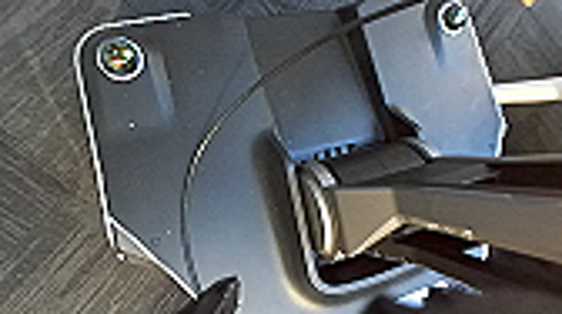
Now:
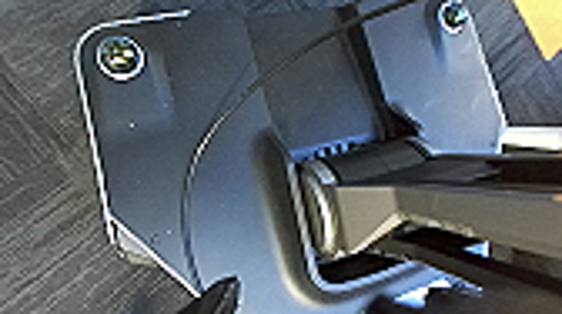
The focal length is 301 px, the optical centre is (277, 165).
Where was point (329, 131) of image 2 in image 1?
[329, 134]
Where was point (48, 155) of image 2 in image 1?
[54, 203]
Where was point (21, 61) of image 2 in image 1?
[7, 117]
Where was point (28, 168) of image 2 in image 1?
[38, 220]
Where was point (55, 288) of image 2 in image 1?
out of view
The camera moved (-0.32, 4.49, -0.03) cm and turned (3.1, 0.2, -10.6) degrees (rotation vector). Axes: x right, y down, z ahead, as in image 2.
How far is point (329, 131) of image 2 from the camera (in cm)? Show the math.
Same point in image 1: (329, 134)
Lens distortion: small
Without the rotation = (329, 134) rotated by (-3.1, -0.2, 10.6) degrees = (331, 160)
Parallax in y = 160 - 131 = 29 px
Pixels from centre = 160 - 165 = -5 px
Depth = (focal length * move down - pixels from centre * move ahead) / parallax = (301 * 4.49 - (-5) * (-0.03)) / 29 = (1351.49 - 0.15) / 29 = 1351.34 / 29 = 46.6 cm
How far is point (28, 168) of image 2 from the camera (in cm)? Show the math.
Same point in image 1: (38, 220)
Lens distortion: small
Without the rotation = (38, 220) rotated by (-3.1, -0.2, 10.6) degrees = (27, 191)
Parallax in y = 191 - 168 = 23 px
Pixels from centre = 191 - 165 = 26 px
Depth = (focal length * move down - pixels from centre * move ahead) / parallax = (301 * 4.49 - 26 * (-0.03)) / 23 = (1351.49 - (-0.78)) / 23 = 1352.27 / 23 = 58.8 cm
